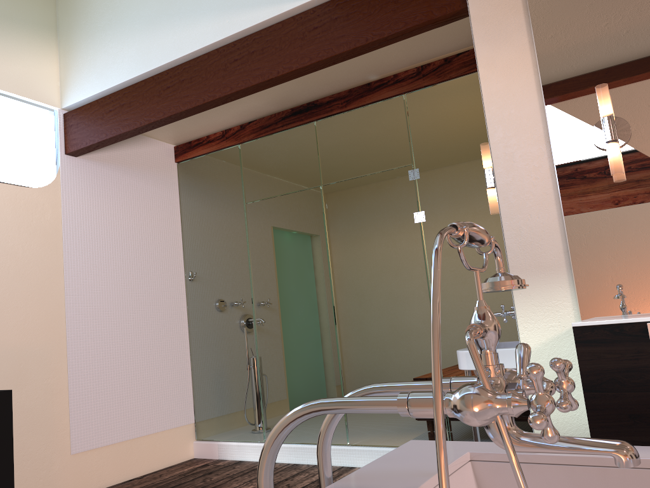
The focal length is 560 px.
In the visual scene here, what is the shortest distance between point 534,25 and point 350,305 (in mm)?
2045

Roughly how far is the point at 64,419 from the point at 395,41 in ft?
9.57

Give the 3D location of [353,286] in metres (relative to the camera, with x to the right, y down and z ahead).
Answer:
(0.19, 0.13, 3.74)

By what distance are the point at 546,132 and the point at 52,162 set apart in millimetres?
3110

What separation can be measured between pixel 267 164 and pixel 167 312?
1363 millimetres

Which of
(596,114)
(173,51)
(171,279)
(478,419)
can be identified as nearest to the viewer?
(478,419)

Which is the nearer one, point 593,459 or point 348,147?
point 593,459

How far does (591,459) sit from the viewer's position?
0.92 meters

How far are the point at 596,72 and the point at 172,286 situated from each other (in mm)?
3310

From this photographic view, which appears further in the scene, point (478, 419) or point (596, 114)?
point (596, 114)

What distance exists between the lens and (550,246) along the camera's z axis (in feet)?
7.02

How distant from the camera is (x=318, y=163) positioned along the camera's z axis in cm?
396

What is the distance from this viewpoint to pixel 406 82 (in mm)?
3657

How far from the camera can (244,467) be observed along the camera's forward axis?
392 centimetres

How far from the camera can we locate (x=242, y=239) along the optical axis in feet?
14.0

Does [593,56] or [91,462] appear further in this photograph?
[91,462]

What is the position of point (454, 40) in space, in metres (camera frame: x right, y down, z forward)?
(0.78, -1.35, 3.37)

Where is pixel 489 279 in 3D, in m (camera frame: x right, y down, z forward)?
(0.24, 0.02, 0.83)

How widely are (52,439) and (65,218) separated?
1389mm

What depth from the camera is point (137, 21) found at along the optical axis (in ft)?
11.5

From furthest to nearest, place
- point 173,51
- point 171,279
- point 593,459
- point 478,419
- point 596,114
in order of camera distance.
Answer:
point 171,279
point 173,51
point 596,114
point 593,459
point 478,419

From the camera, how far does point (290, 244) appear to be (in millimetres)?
4024

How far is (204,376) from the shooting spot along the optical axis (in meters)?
4.38
